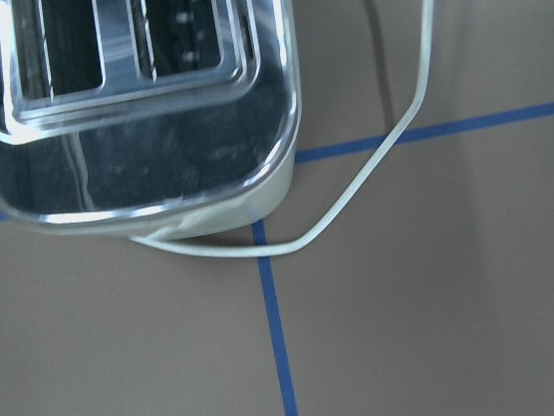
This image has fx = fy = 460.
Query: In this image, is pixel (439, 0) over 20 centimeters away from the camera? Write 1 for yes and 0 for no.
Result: 1
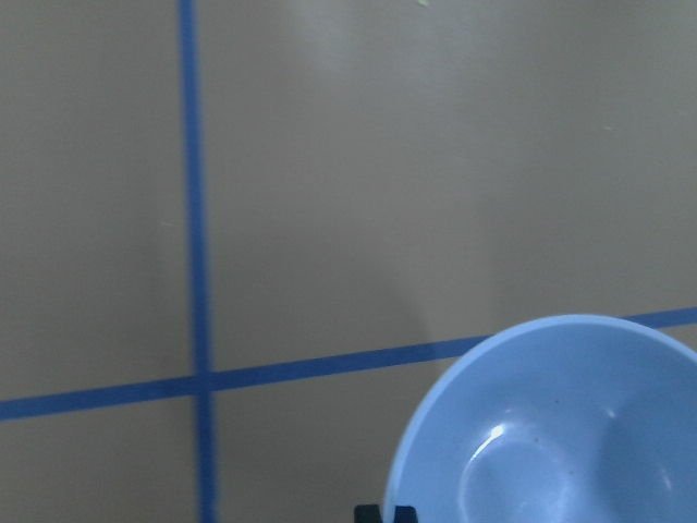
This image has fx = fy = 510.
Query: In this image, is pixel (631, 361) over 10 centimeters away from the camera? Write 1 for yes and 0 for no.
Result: 1
